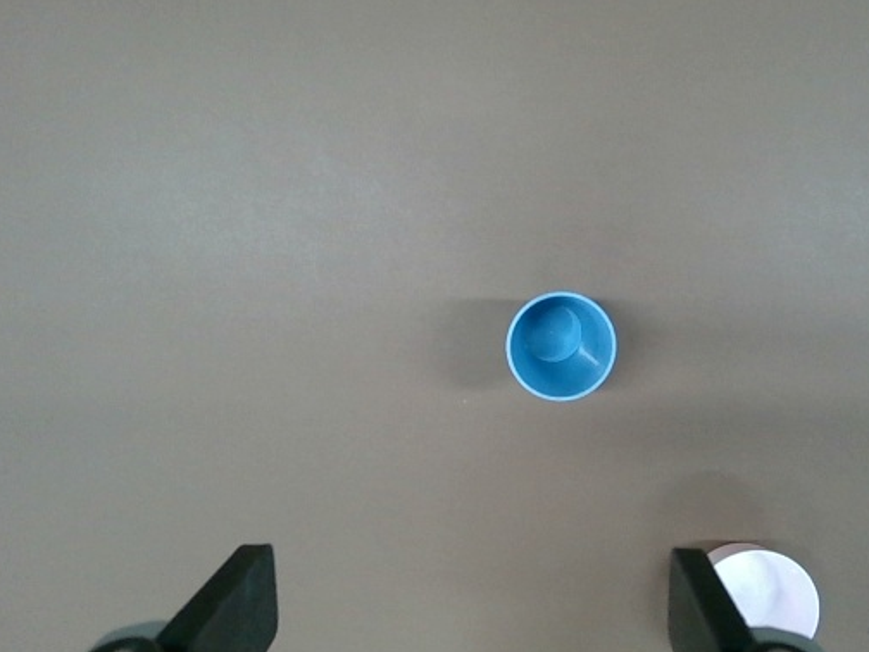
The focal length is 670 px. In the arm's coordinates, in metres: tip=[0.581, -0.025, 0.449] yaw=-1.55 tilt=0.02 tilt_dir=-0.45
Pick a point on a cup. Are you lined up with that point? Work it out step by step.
Cup: at (561, 344)
Spot straight below the gripper: (498, 370)
Offset right in the image ≈ 0.057 m
Offset up in the image ≈ 0.025 m
Image right, in the arm's axes = (cos(yaw), sin(yaw)) = (cos(-1.55), sin(-1.55)) = (0.021, -1.000)
Image up, in the arm's axes = (-sin(yaw), cos(yaw)) = (1.000, 0.021)
Move = offset right * image right + offset up * image up = 0.057 * (0.021, -1.000) + 0.025 * (1.000, 0.021) = (0.026, -0.056) m
New position = tip + move = (0.581, -0.025) + (0.026, -0.056) = (0.607, -0.081) m
Length of the move = sqrt(0.026^2 + (-0.056)^2) = 0.062 m
Lined up (within 0.02 m)? 0.062 >= 0.02, so no
